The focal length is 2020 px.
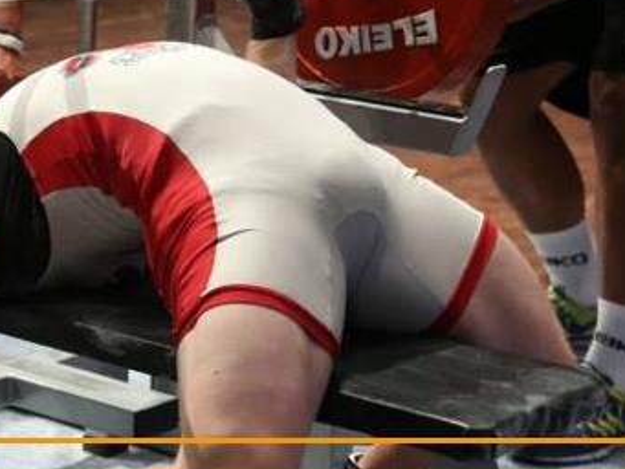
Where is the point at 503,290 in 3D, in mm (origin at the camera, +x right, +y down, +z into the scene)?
(250, 73, 2698)

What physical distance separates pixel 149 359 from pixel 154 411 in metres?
0.99

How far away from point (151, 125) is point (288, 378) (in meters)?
0.39

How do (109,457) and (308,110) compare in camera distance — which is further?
(109,457)

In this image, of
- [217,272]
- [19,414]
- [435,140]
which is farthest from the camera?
[19,414]

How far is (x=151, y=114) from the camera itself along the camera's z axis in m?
2.53

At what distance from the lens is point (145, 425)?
11.2ft

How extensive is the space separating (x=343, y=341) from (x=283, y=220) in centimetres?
25

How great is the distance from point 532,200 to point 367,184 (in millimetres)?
1311

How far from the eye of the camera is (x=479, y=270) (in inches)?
105

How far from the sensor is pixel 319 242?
246cm

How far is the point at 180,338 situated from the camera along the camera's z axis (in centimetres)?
240

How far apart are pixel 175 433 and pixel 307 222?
117cm

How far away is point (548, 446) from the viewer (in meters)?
3.56

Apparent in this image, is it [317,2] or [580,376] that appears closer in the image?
[580,376]

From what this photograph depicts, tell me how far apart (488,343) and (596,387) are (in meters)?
0.20

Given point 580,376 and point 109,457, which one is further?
point 109,457

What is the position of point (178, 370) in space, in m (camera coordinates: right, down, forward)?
(-0.16, 0.16, 2.40)

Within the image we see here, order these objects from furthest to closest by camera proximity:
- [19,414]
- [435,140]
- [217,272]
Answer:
[19,414] → [435,140] → [217,272]

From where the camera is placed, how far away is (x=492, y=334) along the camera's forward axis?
2.69 metres

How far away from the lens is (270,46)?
9.94ft

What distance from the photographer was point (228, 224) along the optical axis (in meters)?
2.42

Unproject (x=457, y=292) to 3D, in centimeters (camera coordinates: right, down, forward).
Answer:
(19, 7, 266)
